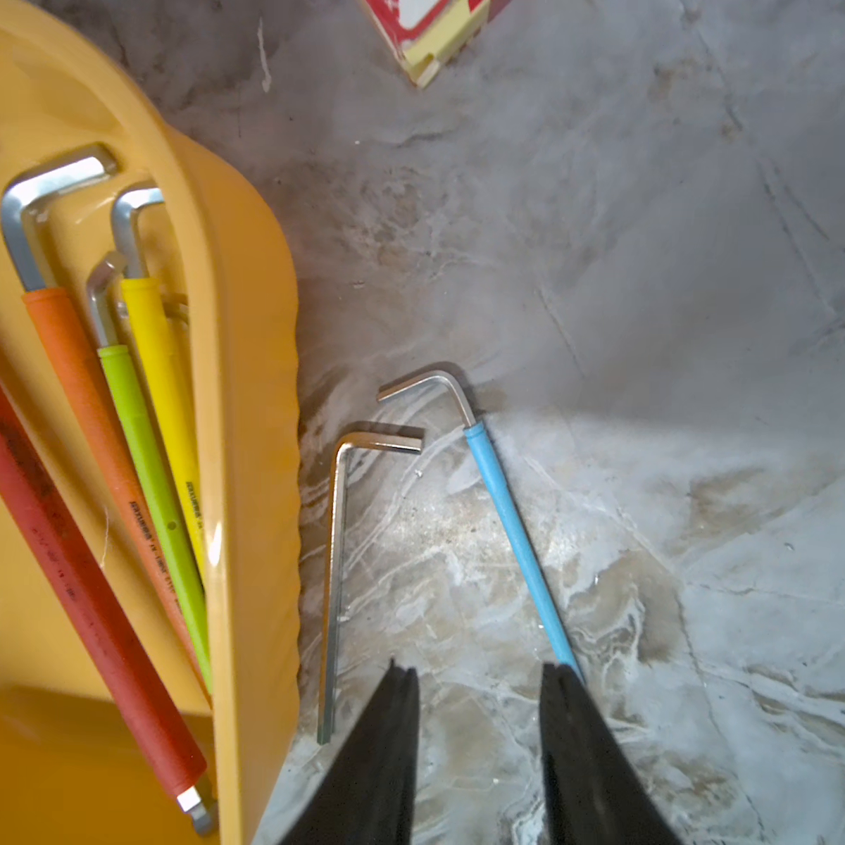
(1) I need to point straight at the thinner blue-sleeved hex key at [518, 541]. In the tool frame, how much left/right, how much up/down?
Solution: right by 1.2 cm and down by 2.3 cm
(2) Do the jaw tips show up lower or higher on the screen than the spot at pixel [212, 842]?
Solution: higher
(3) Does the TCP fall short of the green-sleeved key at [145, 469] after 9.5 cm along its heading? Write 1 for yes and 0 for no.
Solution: 0
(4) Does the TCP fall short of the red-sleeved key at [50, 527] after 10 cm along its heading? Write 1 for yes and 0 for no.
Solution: 0
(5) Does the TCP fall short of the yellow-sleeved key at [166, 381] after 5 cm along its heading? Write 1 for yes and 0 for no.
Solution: 1
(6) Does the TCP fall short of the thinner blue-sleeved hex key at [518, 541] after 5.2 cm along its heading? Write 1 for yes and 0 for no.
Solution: 1
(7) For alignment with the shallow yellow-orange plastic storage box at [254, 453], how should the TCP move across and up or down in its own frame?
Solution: left by 5.9 cm and up by 2.7 cm
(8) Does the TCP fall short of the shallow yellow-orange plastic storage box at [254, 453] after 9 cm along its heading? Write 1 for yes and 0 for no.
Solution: 0
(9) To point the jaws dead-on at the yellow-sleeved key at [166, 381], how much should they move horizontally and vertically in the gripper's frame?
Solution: left by 10.5 cm and up by 2.9 cm
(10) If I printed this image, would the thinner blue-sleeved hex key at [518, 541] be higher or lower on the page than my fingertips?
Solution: higher
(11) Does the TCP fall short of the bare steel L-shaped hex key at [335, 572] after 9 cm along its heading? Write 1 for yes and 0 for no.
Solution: 0
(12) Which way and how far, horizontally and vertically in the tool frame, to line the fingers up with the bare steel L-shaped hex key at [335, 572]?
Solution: left by 5.7 cm and down by 4.0 cm
